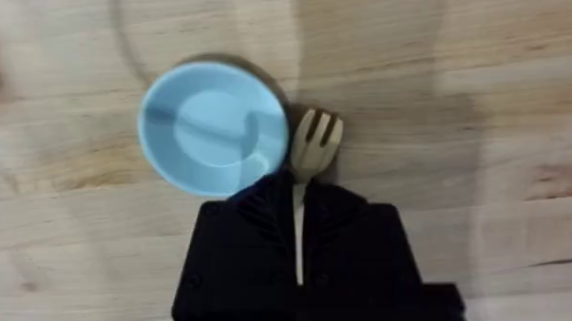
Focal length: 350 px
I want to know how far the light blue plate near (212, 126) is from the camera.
About 0.192 meters
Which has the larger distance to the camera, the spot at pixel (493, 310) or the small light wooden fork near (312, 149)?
The spot at pixel (493, 310)
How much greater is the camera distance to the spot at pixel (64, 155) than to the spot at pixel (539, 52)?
About 0.044 meters
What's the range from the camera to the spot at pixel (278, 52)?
About 0.175 meters
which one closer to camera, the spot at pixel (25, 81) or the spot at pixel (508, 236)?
The spot at pixel (25, 81)
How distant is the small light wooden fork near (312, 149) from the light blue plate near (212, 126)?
About 0.057 meters
